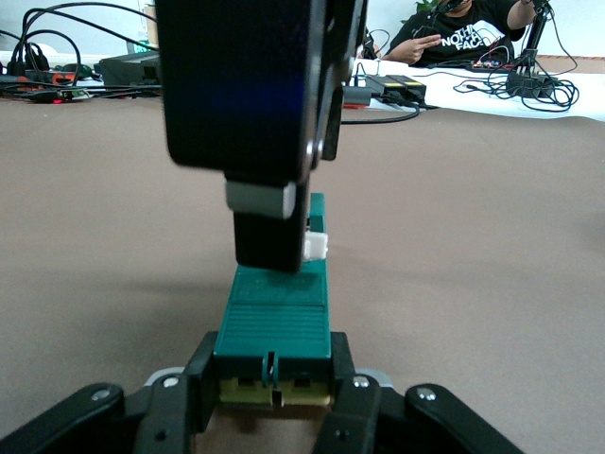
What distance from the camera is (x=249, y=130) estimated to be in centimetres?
8.4

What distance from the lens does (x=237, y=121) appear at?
0.273 ft

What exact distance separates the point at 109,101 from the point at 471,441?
2.240 feet

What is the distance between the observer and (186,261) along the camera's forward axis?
22.7cm

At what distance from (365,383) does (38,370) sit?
14.1 cm

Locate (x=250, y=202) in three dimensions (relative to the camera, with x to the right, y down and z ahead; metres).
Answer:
(-0.015, -0.008, 0.102)

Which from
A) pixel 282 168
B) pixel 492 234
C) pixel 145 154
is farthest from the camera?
pixel 145 154

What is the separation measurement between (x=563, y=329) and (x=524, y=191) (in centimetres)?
18.4

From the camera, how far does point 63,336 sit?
0.173 meters

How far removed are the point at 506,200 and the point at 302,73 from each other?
292 mm

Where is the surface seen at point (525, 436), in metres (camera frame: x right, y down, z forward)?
(0.082, 0.077, 0.136)

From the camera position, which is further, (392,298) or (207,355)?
(392,298)

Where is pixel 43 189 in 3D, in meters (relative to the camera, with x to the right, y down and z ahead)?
(-0.225, -0.036, 0.312)

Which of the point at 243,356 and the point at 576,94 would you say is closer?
the point at 243,356

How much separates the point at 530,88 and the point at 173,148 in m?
0.869

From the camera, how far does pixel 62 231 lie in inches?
9.99

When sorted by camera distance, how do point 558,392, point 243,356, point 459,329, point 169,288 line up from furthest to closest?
point 169,288
point 459,329
point 558,392
point 243,356

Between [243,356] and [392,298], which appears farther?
[392,298]

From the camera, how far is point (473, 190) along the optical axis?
13.00 inches

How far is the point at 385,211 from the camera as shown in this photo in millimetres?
290

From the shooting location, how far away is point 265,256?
13.1 cm

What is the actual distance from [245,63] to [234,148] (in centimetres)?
1.9

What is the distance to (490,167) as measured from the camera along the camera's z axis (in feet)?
1.245
